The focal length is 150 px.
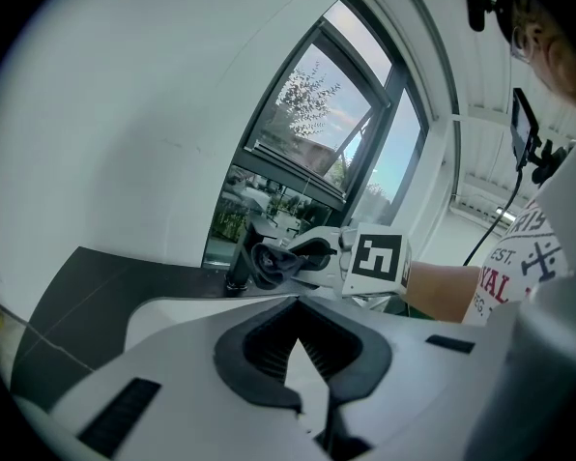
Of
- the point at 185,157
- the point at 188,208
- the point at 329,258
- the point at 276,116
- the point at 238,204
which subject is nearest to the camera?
the point at 329,258

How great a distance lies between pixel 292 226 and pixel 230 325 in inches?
37.69

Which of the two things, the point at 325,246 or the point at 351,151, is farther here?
the point at 351,151

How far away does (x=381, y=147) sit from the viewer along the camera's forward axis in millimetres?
823

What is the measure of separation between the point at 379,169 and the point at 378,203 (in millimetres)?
364

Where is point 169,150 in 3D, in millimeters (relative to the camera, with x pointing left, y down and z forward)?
(246, -162, 232)

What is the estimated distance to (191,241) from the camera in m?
0.34

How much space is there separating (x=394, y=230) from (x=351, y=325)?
12.6 cm

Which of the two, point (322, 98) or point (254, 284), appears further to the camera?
point (322, 98)

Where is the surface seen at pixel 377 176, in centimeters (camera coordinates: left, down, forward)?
(-78.8, -47.8, 111.6)

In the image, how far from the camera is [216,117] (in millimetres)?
245

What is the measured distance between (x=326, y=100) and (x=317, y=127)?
16.7 cm

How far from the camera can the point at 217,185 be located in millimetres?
313

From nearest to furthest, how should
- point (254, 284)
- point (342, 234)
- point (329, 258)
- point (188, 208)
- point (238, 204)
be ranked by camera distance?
point (342, 234), point (329, 258), point (188, 208), point (254, 284), point (238, 204)

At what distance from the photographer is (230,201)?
2.551ft

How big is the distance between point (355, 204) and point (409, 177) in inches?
40.89

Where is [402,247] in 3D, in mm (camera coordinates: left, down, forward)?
(-119, 19, 128)

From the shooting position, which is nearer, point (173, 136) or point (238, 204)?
point (173, 136)

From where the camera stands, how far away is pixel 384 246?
14.4 cm

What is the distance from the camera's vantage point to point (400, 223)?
1.34m

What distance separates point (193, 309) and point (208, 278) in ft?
0.29

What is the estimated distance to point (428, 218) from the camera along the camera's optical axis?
1.74 m

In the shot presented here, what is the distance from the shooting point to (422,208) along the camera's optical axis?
1221 millimetres
